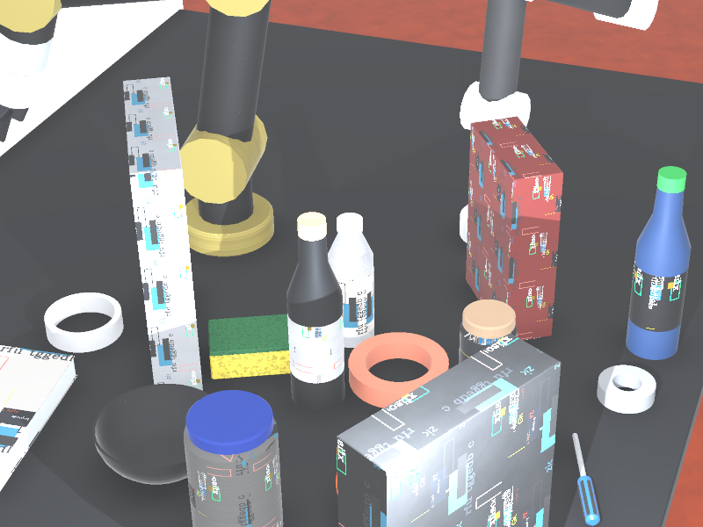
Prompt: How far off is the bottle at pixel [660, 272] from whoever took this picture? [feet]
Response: 5.2 ft

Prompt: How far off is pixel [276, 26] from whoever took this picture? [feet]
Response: 8.1 ft

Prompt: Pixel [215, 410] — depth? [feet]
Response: 4.4 ft

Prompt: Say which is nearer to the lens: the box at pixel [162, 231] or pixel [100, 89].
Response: the box at pixel [162, 231]

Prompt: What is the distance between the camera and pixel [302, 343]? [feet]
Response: 5.0 ft

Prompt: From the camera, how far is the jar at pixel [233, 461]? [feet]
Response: 4.3 ft

